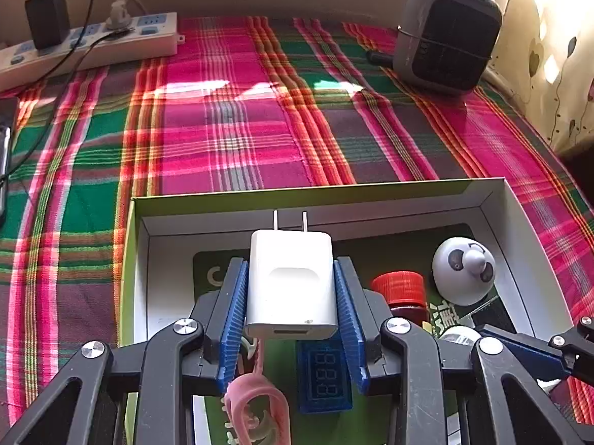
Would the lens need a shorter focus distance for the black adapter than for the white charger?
no
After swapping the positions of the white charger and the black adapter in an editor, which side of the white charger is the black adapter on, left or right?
right
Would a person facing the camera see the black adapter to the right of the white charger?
yes
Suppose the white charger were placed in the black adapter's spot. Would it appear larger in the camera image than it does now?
no
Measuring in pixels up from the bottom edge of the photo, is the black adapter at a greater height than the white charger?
yes
